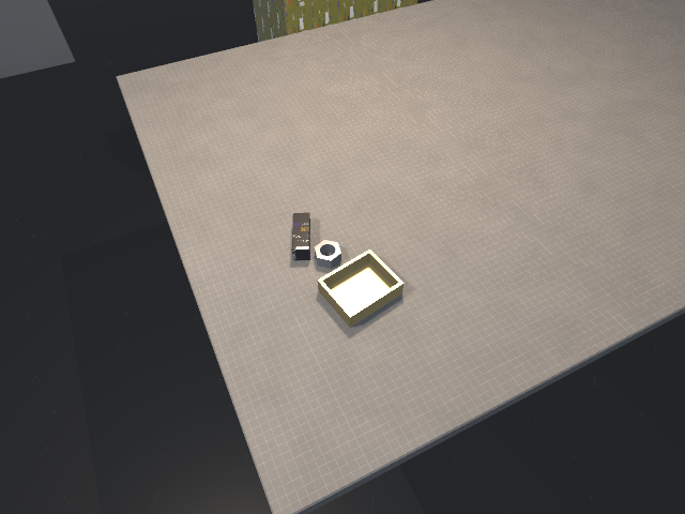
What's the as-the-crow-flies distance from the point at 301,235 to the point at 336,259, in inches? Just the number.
2.8

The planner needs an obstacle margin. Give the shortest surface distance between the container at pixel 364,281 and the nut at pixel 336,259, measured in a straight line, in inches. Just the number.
0.9

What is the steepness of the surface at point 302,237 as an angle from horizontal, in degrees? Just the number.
0

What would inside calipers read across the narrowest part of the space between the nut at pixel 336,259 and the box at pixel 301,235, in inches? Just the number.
0.3

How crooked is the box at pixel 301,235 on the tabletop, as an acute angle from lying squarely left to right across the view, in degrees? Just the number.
88

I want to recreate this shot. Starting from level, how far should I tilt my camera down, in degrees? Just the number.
51

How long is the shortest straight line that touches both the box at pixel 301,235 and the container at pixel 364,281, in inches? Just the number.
2.2

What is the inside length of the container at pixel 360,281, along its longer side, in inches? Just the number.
3.5

